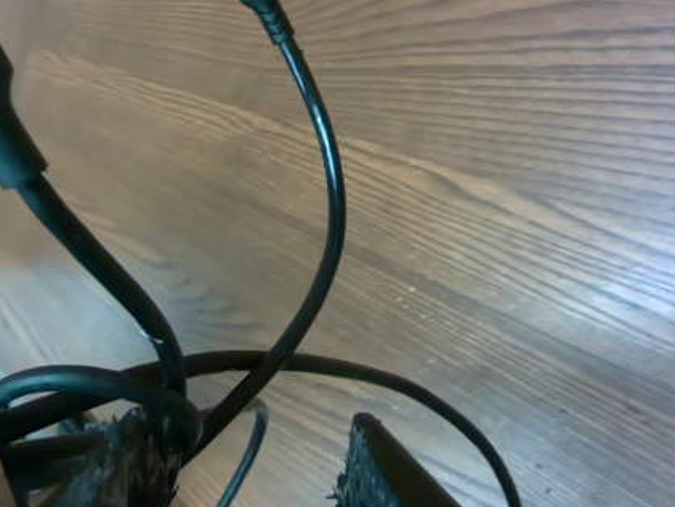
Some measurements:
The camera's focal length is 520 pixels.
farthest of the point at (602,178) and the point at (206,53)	The point at (206,53)
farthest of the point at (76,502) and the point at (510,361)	The point at (510,361)
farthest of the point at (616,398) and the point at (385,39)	The point at (385,39)
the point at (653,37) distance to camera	31.1 cm
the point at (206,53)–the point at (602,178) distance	37.4 cm
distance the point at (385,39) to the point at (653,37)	17.0 cm
